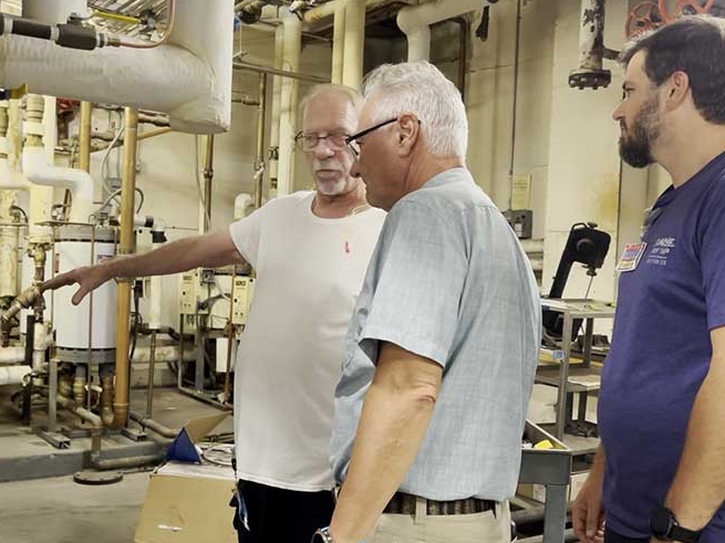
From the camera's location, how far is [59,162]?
5.78 meters

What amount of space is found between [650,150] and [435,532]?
0.71 m

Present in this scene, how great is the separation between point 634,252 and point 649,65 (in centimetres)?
31

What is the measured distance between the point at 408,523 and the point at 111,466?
3158 mm

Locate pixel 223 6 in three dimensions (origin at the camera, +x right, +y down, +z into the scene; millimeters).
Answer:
(-396, -755, 2134)

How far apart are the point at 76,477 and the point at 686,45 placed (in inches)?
137

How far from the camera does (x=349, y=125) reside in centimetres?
166

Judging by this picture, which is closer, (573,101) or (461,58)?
(573,101)

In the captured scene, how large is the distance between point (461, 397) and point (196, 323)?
15.6 ft

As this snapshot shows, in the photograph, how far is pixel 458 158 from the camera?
1165mm

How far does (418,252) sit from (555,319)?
7.22 ft

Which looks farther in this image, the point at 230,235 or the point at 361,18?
the point at 361,18

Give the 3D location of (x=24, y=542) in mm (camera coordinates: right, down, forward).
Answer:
(-1349, 1084, 2979)

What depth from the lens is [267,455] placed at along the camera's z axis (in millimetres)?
1613

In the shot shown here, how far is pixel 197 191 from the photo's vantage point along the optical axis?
632 cm

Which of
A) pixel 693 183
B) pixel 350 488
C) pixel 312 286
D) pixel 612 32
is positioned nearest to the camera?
pixel 350 488

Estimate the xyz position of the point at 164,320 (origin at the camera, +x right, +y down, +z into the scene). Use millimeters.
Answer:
(-1597, 393, 6039)

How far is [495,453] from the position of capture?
1.09 metres

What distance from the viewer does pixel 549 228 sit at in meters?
4.09

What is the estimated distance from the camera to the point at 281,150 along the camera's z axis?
5.11 metres

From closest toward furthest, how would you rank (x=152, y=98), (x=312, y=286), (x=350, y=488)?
(x=350, y=488) → (x=312, y=286) → (x=152, y=98)

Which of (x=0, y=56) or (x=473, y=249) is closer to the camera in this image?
(x=473, y=249)

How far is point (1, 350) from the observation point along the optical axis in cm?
462
